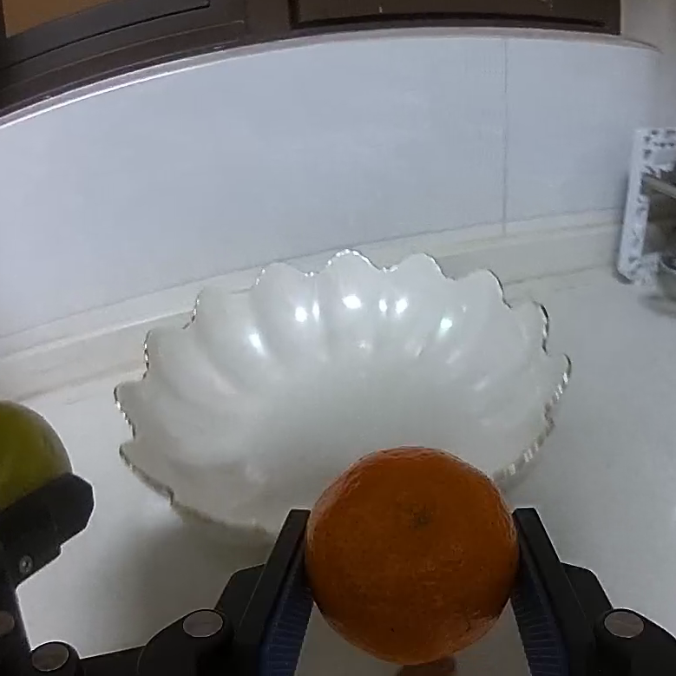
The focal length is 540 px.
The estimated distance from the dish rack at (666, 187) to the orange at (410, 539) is 45 cm.
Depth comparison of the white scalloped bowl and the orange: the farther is the white scalloped bowl.
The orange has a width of 4 cm.
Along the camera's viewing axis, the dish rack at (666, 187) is 42 cm out.
